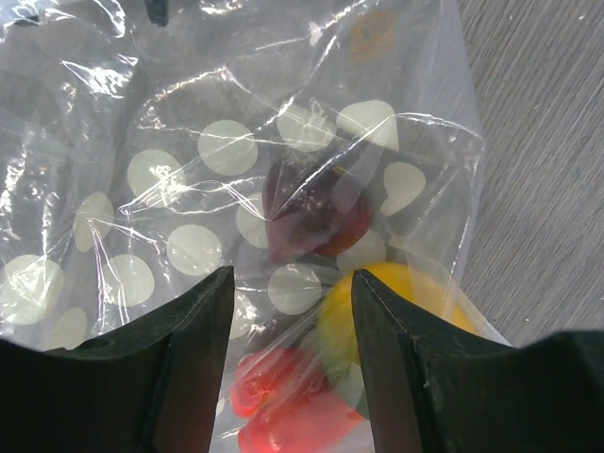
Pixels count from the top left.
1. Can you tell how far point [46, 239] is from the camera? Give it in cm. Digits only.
19.4
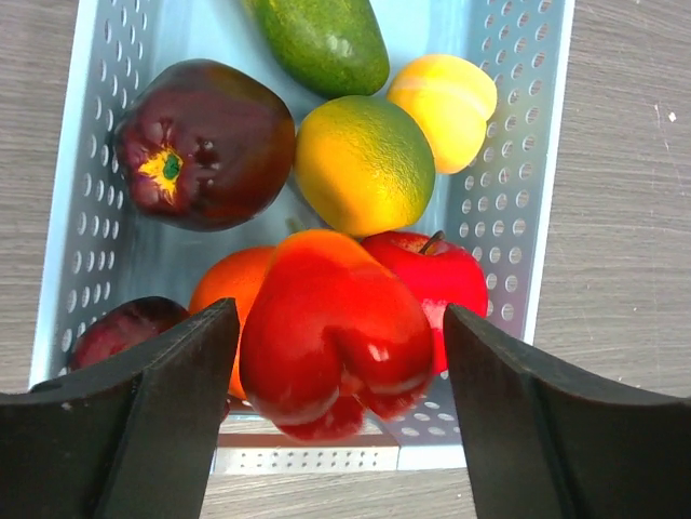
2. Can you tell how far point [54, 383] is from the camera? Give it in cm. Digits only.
7.7
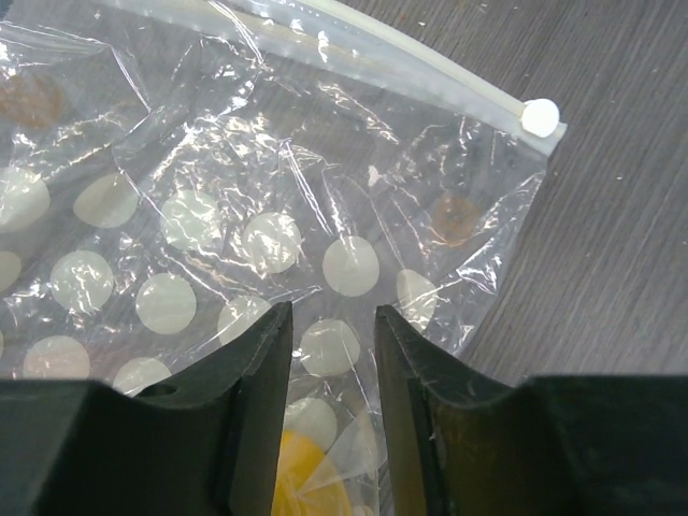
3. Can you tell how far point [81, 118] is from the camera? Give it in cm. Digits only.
20.2
